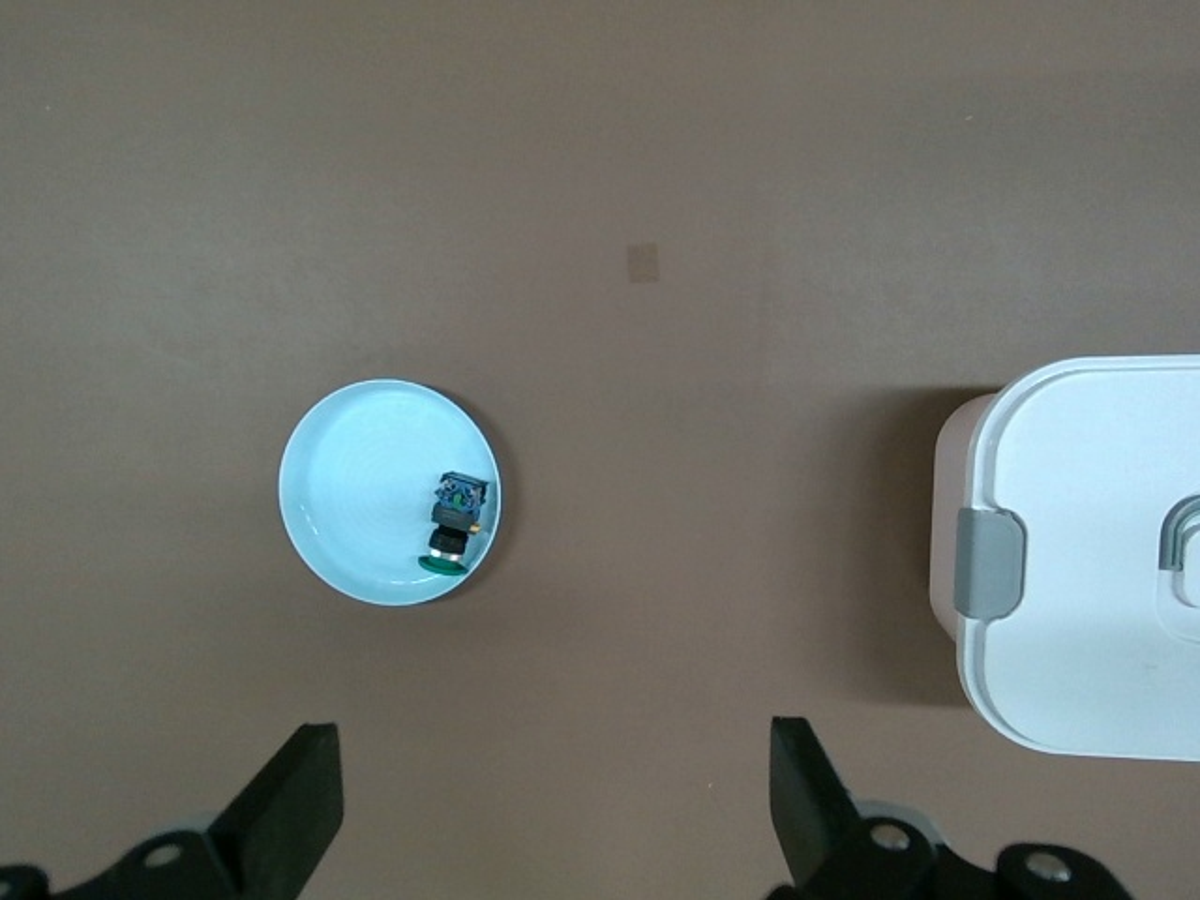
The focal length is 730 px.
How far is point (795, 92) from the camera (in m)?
0.545
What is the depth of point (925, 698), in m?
0.584
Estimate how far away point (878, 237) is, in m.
0.551
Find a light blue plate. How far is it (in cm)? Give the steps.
Position in the image: (368, 454)
Edges: (390, 381), (390, 604)
Size in the image = 604 - 381 = 223 px
Real size ≈ 18.3 cm
Distance from the camera = focal length · real size / size in the image = 730 · 18.3 / 223 = 59.9 cm
